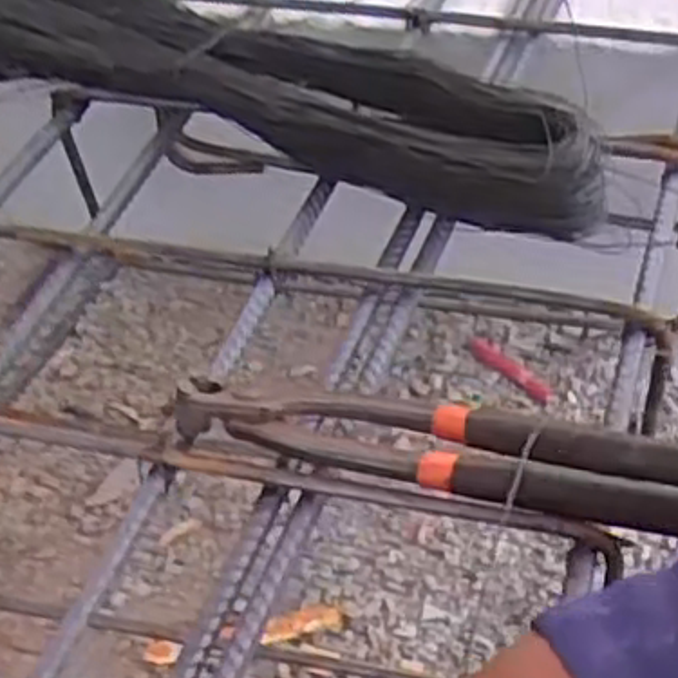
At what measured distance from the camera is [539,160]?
492 millimetres

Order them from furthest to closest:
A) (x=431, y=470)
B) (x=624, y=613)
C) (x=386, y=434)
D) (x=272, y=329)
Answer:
1. (x=272, y=329)
2. (x=386, y=434)
3. (x=431, y=470)
4. (x=624, y=613)

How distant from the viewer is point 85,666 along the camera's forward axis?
0.610 metres

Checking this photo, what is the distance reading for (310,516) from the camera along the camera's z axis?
0.424 m

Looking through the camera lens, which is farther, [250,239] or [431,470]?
[250,239]

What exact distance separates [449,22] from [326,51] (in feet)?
0.380

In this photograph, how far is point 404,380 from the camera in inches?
29.94

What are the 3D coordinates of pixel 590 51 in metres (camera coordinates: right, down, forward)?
(0.139, -0.158, 0.650)

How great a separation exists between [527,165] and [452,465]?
0.152 metres

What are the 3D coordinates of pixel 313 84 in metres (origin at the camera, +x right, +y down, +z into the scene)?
(-0.012, -0.128, 0.597)

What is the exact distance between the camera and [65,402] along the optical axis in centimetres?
77.1

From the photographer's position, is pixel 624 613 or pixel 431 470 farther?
pixel 431 470

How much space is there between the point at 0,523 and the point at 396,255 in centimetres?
30.5

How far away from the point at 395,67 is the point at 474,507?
0.247 m

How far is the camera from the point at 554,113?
0.503 meters

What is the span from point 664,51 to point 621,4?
8.1cm

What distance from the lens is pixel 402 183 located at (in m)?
0.534

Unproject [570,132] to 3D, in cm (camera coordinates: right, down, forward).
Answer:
(9.8, -8.6, 49.3)

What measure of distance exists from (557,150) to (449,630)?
0.862 ft

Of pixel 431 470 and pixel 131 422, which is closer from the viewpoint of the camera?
pixel 431 470

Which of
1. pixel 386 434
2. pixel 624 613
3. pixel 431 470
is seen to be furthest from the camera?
pixel 386 434

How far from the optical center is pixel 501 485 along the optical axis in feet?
1.327

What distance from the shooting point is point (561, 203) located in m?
0.511
